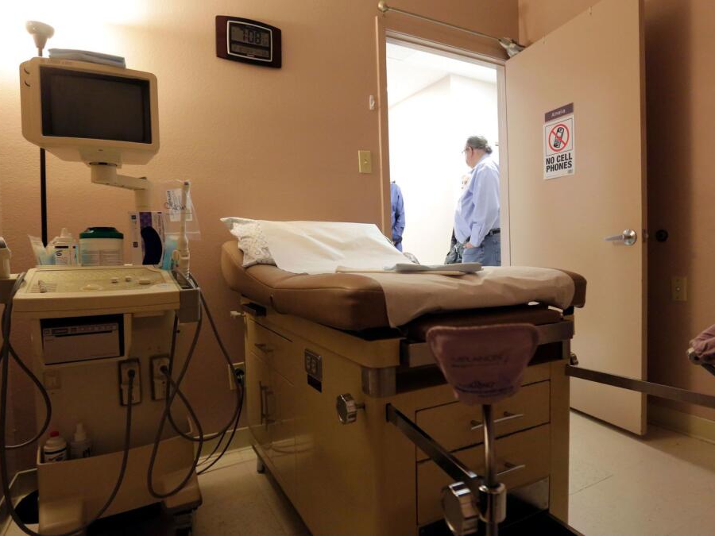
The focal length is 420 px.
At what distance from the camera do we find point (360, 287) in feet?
2.49

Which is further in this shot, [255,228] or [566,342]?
[255,228]

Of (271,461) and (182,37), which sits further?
(182,37)

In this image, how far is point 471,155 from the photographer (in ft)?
9.96

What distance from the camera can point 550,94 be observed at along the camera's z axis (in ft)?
6.83

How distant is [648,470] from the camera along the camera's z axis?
1.46m

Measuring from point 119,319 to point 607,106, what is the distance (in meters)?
2.00

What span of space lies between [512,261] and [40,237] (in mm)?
2218

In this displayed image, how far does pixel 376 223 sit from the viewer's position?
202cm

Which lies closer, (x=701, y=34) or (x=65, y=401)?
(x=65, y=401)

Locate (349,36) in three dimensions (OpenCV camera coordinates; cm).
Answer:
(-4, -107, 194)

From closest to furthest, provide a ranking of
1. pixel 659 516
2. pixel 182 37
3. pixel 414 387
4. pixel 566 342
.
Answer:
1. pixel 414 387
2. pixel 566 342
3. pixel 659 516
4. pixel 182 37

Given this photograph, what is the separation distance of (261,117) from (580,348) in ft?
5.95

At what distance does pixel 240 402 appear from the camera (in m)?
1.28

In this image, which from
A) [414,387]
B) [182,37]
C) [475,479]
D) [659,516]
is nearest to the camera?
[475,479]

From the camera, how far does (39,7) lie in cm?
142

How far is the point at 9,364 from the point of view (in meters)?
1.43

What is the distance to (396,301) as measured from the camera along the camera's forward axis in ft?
2.50

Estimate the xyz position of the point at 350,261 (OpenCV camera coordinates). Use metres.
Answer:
(-0.02, -0.02, 1.41)

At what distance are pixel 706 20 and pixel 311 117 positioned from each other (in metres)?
1.62

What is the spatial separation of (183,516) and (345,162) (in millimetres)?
1470

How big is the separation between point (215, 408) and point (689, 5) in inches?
98.9

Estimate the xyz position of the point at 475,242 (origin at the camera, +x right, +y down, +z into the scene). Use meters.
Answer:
(0.82, -0.18, 2.90)
